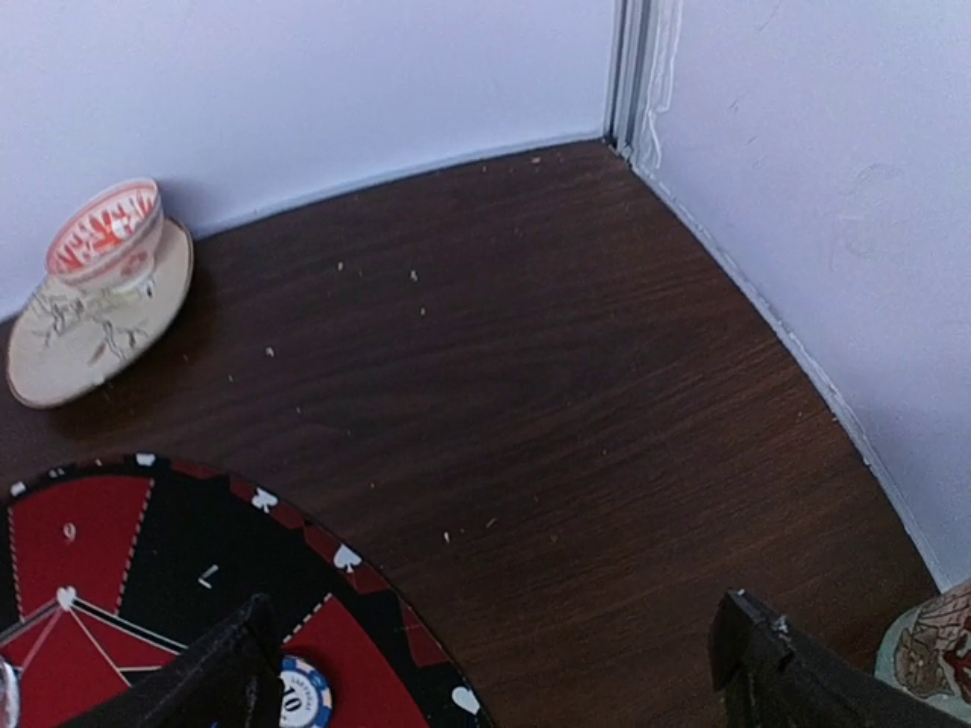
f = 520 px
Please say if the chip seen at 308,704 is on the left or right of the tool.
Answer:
Left.
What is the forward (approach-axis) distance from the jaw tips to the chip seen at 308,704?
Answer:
Around 0.045 meters.
